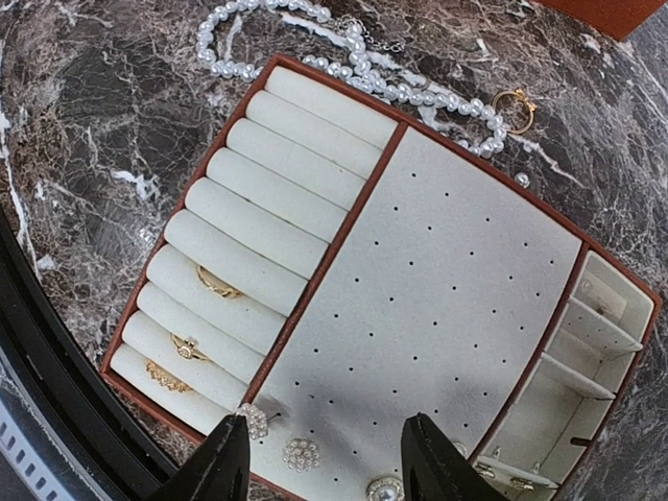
Q: Estimate depth: the jewelry box at column 349, row 277.
A: I'd estimate 125 mm.
Q: What vertical offset, in the gripper frame, lies between the jewelry box at column 349, row 277 and the gripper's approach axis?
A: Roughly 25 mm up.
